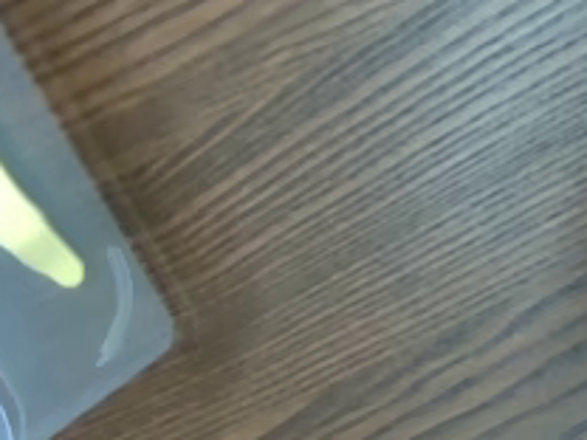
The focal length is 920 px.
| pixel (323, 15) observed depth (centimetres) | 27.8 |
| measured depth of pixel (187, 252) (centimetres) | 31.0 |
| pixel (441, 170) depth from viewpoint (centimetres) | 27.1 |
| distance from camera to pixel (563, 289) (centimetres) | 26.2 |
